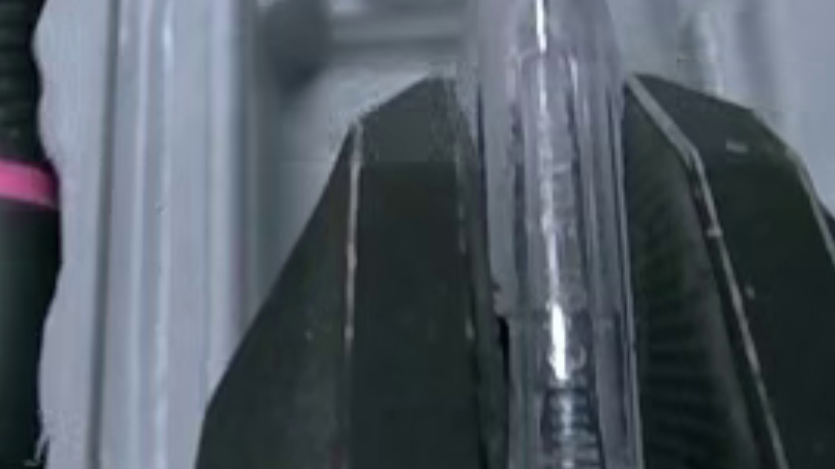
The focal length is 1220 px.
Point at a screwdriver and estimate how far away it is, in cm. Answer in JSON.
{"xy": [544, 72], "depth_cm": 9.3}
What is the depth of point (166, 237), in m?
0.12
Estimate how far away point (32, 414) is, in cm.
11.9
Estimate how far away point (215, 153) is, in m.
0.12
